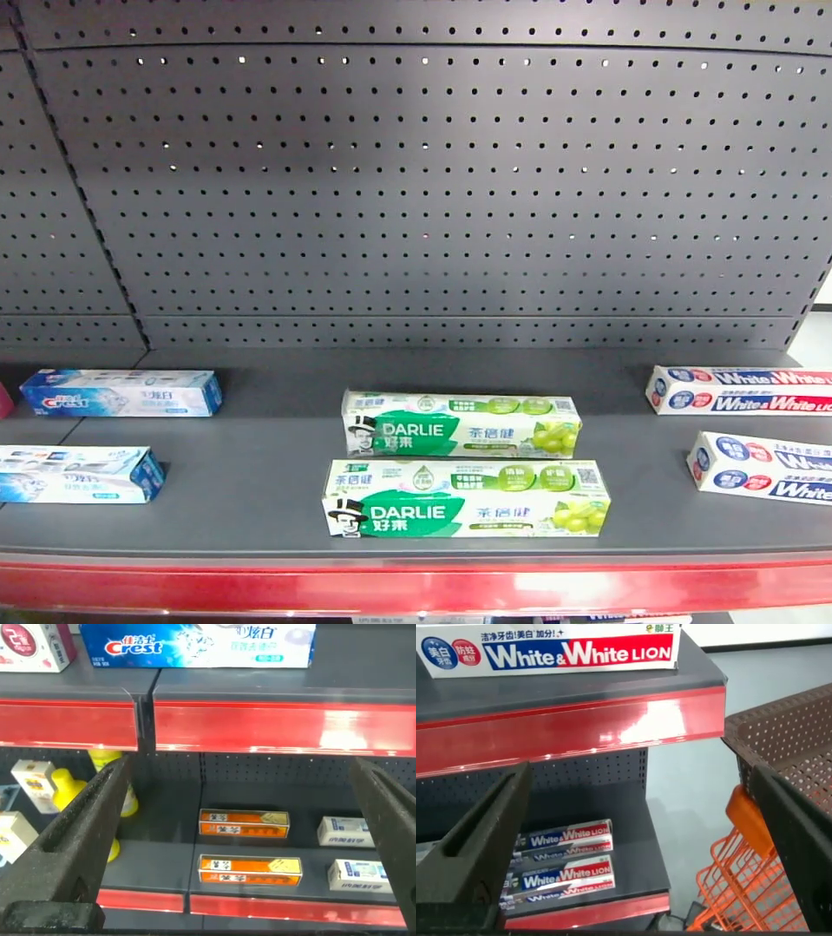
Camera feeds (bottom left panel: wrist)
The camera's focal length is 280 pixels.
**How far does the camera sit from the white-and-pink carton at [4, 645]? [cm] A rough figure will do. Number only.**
25

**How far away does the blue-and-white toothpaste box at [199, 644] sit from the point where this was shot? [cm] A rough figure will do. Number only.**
25

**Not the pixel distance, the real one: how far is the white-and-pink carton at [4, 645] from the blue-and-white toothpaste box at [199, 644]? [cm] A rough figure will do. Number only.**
17

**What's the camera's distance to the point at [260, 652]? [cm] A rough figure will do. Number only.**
25

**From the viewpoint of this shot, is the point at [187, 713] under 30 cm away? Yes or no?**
Yes.

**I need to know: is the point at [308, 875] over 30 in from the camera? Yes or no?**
No.

